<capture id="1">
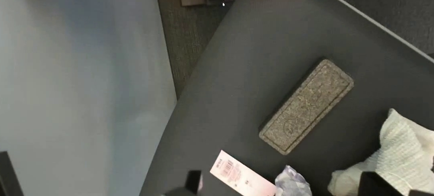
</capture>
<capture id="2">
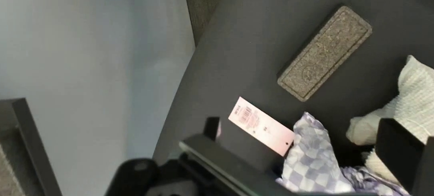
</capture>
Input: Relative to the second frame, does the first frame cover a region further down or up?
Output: Up.
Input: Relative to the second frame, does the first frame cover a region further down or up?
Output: Up.
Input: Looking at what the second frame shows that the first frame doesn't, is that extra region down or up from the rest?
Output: Down.
